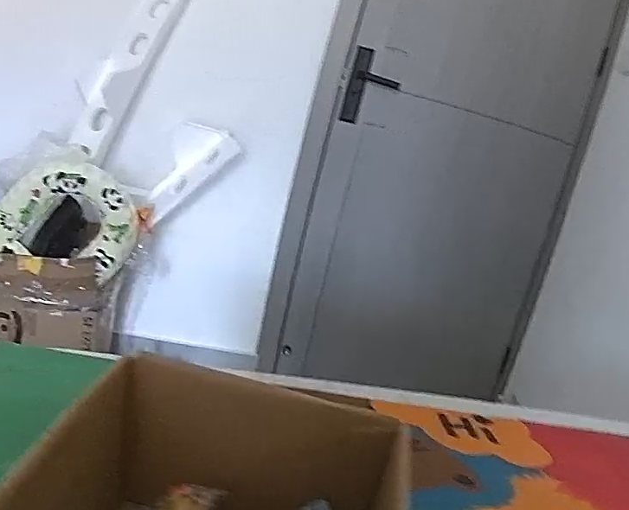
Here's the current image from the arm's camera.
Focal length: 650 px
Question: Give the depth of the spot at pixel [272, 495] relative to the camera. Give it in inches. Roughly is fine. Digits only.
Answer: 13

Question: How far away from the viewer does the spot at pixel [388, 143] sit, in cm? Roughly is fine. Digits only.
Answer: 193

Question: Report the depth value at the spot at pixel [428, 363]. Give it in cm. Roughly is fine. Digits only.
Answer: 215

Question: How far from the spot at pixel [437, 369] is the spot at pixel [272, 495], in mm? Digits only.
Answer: 1894

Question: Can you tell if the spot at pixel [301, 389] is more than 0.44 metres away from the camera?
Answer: yes

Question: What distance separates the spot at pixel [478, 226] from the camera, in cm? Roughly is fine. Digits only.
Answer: 203

